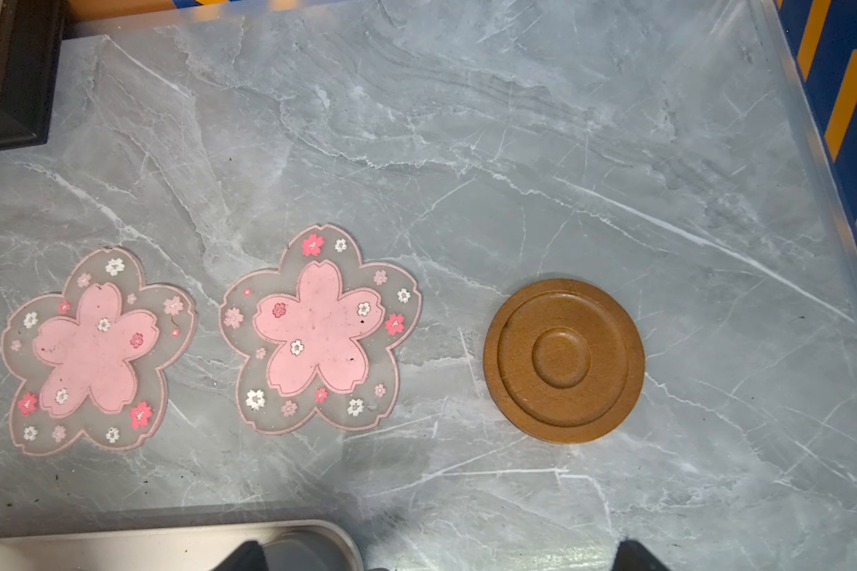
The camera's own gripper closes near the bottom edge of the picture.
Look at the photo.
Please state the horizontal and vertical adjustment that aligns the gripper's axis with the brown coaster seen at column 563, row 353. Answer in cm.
In the gripper's frame, pointing the fingers straight at the brown coaster seen at column 563, row 353 calls for a shift of 9.1 cm right and 4.8 cm down.
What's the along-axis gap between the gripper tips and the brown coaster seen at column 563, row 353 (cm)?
Ignoring sideways offset, the brown coaster seen at column 563, row 353 is ahead of the fingertips along the gripper's axis by 18.1 cm.
